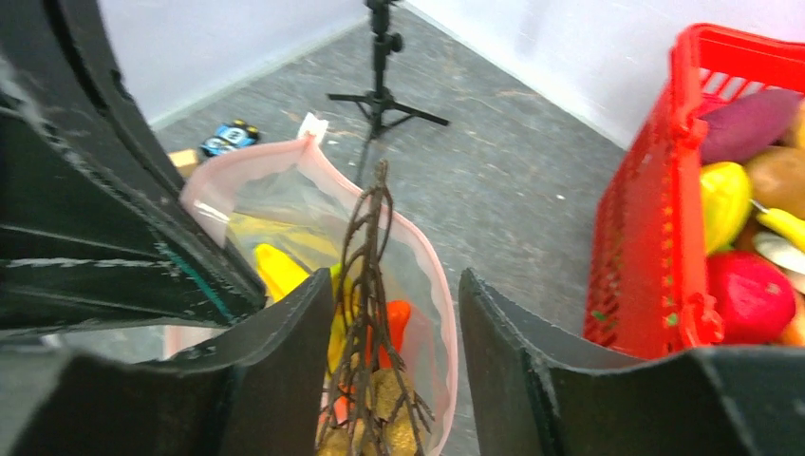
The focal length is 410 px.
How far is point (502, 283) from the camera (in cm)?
48.3
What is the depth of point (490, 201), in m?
0.543
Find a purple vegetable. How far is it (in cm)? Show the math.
Location: (750, 123)
Endpoints: (737, 99), (761, 149)
Apparent size = √((761 − 737)² + (149 − 99)²) = 55 px
Actual size ≈ 4.4 cm
Distance = focal length × actual size ÷ apparent size = 410 × 4.4 ÷ 55 = 32.8 cm
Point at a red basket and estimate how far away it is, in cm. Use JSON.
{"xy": [652, 317], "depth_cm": 28.8}
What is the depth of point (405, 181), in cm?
55.2
